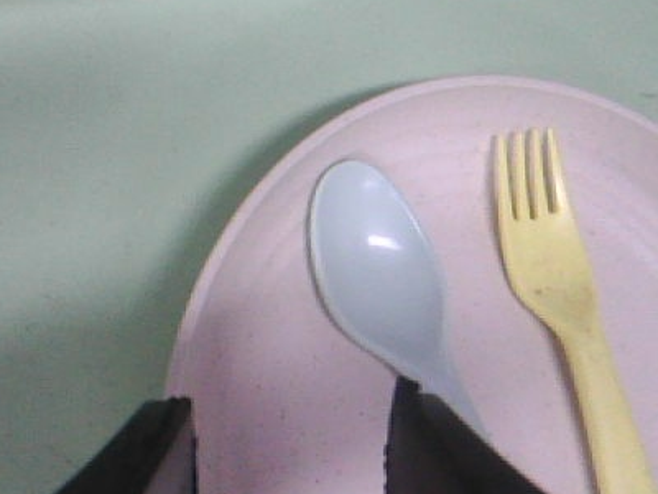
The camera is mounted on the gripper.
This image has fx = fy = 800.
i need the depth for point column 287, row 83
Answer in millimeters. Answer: about 222mm
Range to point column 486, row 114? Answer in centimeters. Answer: about 22.2cm
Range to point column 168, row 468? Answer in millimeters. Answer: about 98mm
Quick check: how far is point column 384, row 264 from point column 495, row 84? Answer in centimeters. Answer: about 5.7cm
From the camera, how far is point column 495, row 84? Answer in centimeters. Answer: about 21.7cm
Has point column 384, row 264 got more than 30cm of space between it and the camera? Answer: no
